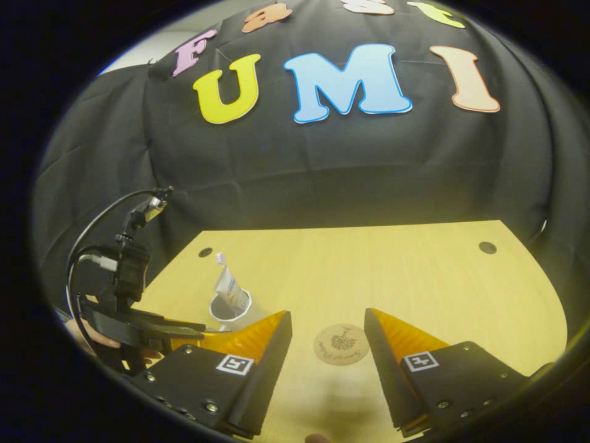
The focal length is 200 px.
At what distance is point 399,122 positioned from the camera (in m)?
0.43

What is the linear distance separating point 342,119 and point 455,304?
60.6cm

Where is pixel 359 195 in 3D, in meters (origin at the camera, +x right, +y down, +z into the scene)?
(0.202, -0.094, 0.600)

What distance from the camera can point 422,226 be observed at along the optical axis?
49.6 centimetres

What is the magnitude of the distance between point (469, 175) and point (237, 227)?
0.90m

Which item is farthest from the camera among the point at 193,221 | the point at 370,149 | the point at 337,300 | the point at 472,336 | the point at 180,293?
the point at 193,221

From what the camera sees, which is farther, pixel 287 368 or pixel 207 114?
pixel 207 114

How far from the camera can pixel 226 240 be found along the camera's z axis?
664mm

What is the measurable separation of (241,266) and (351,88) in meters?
0.65

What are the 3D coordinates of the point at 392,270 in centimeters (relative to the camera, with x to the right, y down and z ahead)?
(21.0, 12.2, 38.1)

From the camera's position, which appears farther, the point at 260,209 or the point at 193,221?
the point at 193,221

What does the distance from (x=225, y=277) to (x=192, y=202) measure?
0.74 m

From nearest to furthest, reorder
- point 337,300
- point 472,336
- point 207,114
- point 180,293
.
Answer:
point 472,336, point 337,300, point 180,293, point 207,114

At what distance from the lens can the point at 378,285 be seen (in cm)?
35.4

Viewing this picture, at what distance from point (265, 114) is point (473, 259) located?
2.587 feet

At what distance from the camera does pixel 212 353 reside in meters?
0.07

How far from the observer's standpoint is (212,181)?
768 mm

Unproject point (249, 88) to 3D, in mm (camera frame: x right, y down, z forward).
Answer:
(-189, -538, 546)

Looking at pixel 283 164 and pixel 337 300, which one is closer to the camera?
pixel 337 300

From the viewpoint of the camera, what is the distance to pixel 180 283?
48.2cm

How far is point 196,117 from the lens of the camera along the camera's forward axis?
2.132 ft

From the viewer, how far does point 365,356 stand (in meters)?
0.22

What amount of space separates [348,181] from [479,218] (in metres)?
0.47
